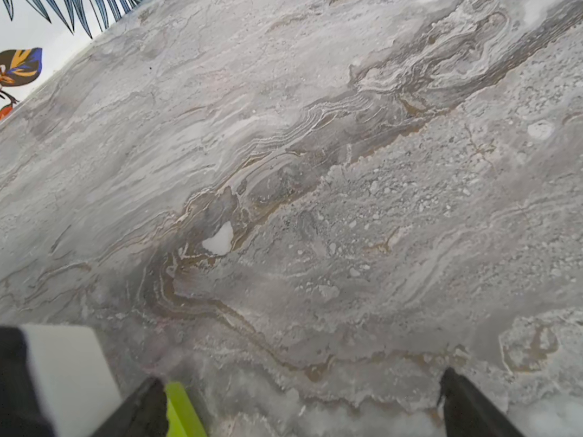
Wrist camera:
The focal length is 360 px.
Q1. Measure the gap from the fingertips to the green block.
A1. 10.2 cm

